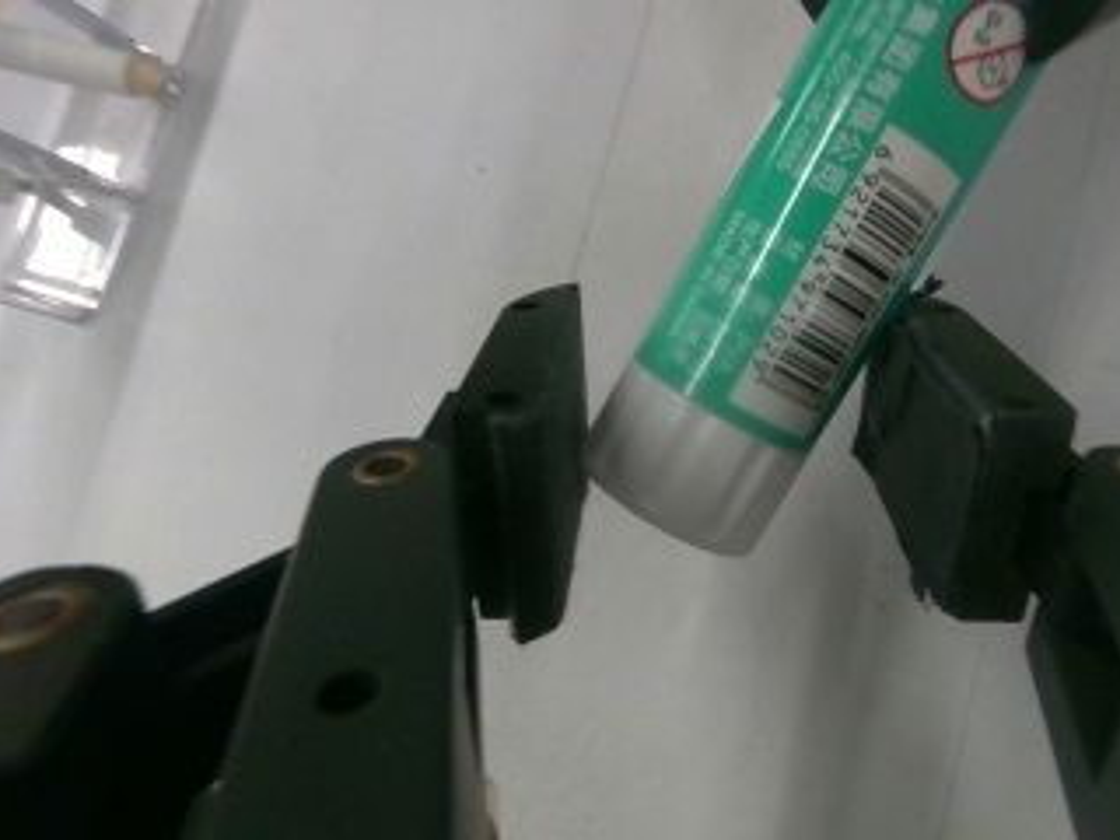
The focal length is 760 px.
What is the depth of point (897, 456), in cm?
9.0
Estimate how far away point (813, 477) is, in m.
0.133
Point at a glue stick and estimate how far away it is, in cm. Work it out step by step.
Location: (908, 78)
Opposite edges: (725, 194), (902, 299)
Size in pixels = sqrt((902 - 725)^2 + (299 - 194)^2) = 206 px
Real size: about 2.2 cm
Distance = focal length * real size / size in pixels = 760 * 2.2 / 206 = 8.1 cm
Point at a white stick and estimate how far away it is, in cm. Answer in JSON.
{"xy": [75, 61], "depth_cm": 21.1}
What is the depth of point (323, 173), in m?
0.200
